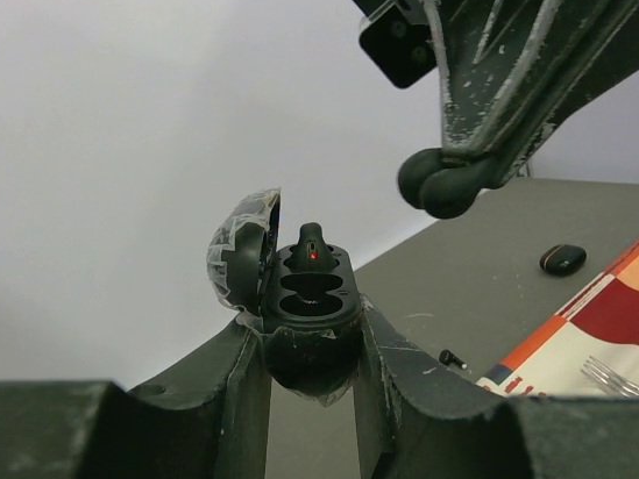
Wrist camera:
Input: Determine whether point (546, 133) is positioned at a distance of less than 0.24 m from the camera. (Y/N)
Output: Y.
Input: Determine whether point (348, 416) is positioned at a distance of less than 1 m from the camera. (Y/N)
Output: Y.
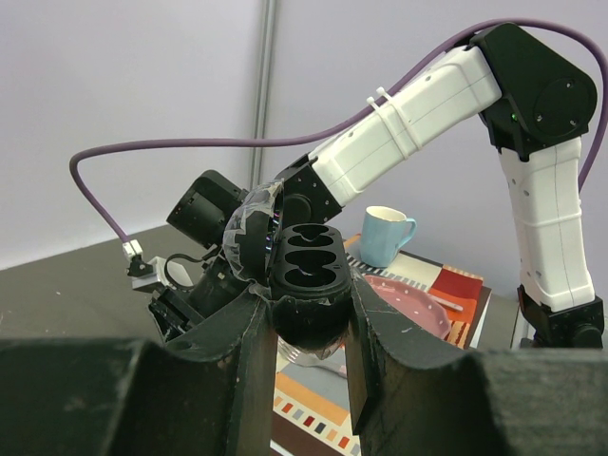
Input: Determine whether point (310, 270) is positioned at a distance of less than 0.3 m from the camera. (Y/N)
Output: Y.
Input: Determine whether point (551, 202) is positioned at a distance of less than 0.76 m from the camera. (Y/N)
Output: Y.
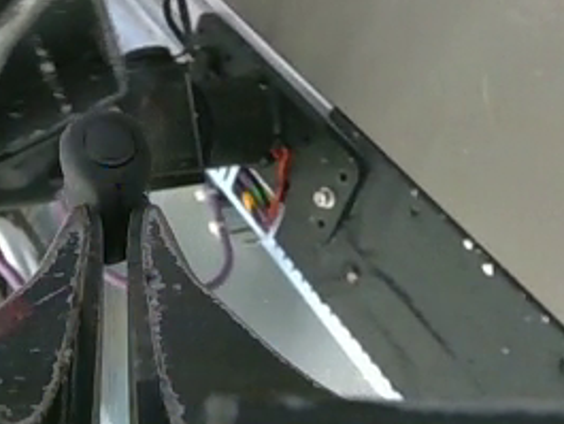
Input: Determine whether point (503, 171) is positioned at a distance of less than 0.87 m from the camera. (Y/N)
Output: Y.
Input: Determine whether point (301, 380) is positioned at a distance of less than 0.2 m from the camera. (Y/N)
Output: Y.
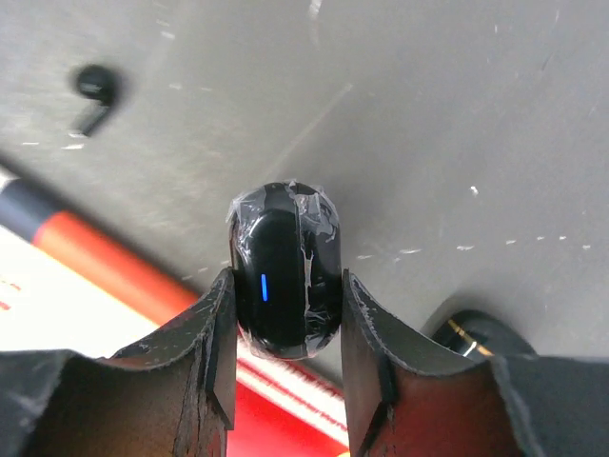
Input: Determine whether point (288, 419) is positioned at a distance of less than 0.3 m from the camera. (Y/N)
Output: Y.
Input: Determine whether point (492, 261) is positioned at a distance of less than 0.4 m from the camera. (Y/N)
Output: Y.
